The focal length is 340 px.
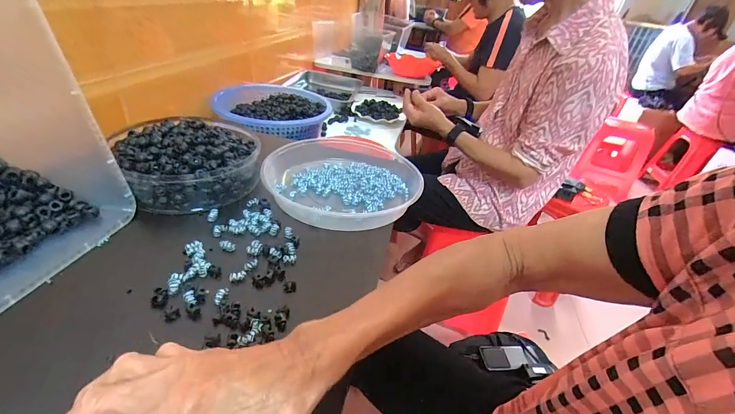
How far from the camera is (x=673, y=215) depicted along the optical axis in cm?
22.0

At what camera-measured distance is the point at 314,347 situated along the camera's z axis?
229 mm

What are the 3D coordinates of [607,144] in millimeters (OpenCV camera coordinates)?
(1713, -446, 2406)

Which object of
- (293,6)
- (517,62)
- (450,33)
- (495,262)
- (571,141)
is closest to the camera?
(495,262)

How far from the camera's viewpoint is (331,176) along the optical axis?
54.5 cm

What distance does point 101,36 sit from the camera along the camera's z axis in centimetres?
54.0

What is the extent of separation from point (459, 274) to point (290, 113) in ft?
2.051

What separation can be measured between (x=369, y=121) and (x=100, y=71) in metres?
0.682

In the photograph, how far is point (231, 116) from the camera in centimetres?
72.3

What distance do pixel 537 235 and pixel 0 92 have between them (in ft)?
1.814

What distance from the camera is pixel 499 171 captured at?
79.5cm

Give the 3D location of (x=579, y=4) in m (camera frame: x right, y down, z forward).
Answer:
(0.448, -0.428, 0.712)

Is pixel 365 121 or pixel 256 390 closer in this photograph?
pixel 256 390

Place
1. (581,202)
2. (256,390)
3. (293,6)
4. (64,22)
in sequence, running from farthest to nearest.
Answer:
1. (293,6)
2. (581,202)
3. (64,22)
4. (256,390)

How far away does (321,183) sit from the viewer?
20.48 inches

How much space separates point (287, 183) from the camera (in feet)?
1.660

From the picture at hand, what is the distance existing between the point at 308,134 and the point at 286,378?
0.654 meters

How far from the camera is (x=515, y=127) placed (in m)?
0.838

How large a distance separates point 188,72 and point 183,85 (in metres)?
0.030

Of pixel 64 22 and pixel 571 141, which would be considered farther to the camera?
pixel 571 141

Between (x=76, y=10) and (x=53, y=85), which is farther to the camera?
(x=76, y=10)

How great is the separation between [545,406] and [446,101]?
85.4 cm

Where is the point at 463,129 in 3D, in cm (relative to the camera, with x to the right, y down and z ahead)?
(25.1, -20.1, 87.9)
